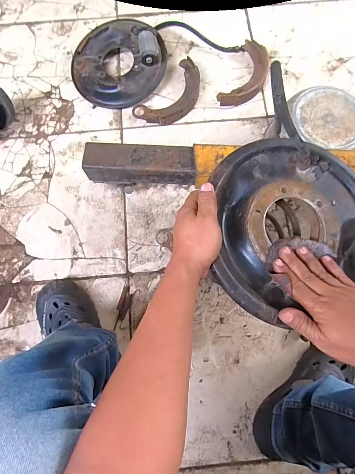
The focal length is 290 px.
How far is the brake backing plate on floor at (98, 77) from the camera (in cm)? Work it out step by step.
Edge pixels: (71, 62), (167, 62)
True span parallel to the image plane ≈ 27.0 cm
Span in the image = 167 − 71 = 96 px
Distance = focal length × true span ÷ span in the image = 290 × 27.0 ÷ 96 = 81.6 cm
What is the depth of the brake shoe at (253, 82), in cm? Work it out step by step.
Edge pixels: (256, 41), (223, 106)
True span parallel to the image plane ≈ 20.8 cm
Span in the image = √((256 − 223)² + (106 − 41)²) = 73 px
Distance = focal length × true span ÷ span in the image = 290 × 20.8 ÷ 73 = 82.6 cm
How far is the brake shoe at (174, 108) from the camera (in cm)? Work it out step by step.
Edge pixels: (135, 118), (193, 61)
True span parallel to the image plane ≈ 22.8 cm
Span in the image = √((193 − 135)² + (118 − 61)²) = 81 px
Distance = focal length × true span ÷ span in the image = 290 × 22.8 ÷ 81 = 81.6 cm
